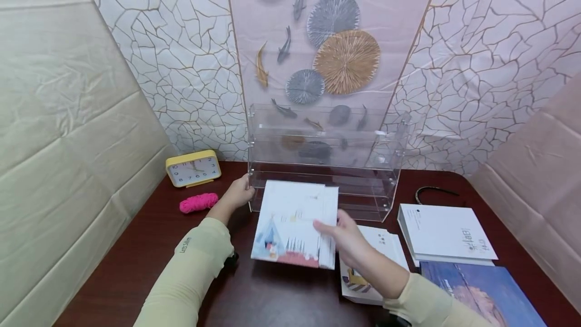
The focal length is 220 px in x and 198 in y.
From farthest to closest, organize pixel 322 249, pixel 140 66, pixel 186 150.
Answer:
pixel 186 150, pixel 140 66, pixel 322 249

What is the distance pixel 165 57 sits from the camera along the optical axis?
52.6cm

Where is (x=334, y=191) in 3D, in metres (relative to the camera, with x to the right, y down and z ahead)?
(0.102, 0.067, 0.462)

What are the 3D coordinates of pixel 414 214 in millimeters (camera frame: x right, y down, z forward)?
(330, 146, 561)

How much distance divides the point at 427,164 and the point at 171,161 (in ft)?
2.692

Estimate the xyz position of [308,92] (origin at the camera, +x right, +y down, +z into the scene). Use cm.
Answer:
(6.0, -20.5, 57.1)

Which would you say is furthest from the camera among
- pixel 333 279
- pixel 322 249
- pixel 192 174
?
pixel 192 174

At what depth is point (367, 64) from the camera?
0.513 metres

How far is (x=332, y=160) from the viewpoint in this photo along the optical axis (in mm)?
744

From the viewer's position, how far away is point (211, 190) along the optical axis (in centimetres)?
68.3

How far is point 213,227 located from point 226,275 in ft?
0.468

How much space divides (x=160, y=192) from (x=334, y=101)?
593mm

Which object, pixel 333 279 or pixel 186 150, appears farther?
pixel 186 150

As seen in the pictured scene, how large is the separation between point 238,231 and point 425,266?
0.433 metres

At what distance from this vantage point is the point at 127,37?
492mm

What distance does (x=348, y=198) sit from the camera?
2.204 ft

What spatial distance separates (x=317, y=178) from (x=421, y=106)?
0.359 metres

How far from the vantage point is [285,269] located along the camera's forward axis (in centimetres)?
49.2

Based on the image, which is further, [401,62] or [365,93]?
[365,93]

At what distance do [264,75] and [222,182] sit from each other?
0.384 m

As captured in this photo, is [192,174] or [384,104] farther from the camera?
[192,174]

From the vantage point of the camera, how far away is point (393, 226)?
57.7 centimetres

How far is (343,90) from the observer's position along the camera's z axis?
1.841ft
